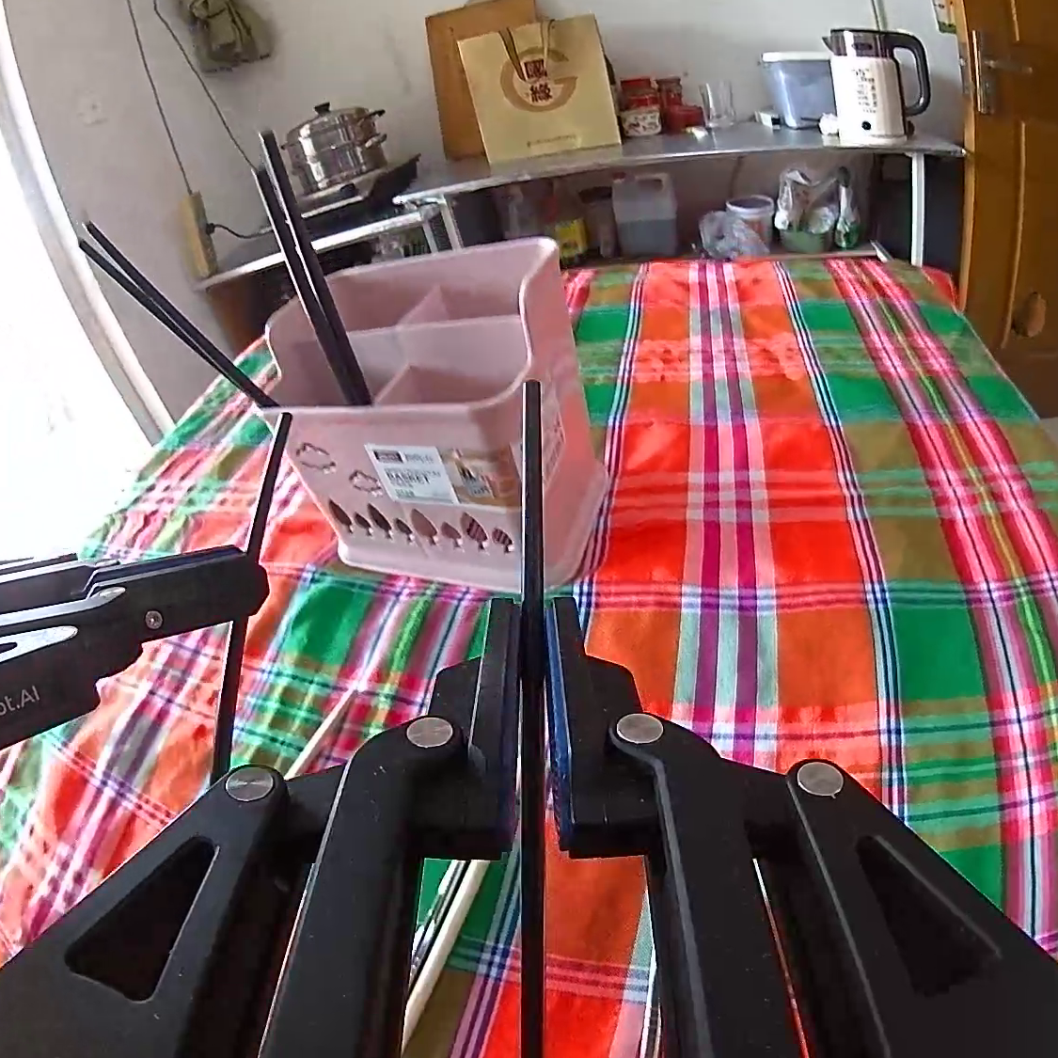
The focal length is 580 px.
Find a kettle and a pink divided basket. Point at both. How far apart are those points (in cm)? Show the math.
Kettle: at (866, 71), depth ≈ 74.0 cm
Pink divided basket: at (417, 479), depth ≈ 25.6 cm
Difference across the image ≈ 100.7 cm
Depth difference = 74.0 − 25.6 = 48.4 cm
Straight-line distance = √(difference across the image² + depth difference²) = √(100.7² + 48.4²) = 111.7 cm
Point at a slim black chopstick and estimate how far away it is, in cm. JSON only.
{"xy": [276, 190], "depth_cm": 14.6}
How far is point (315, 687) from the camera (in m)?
0.261
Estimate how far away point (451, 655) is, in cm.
26.0
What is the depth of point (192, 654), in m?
0.291
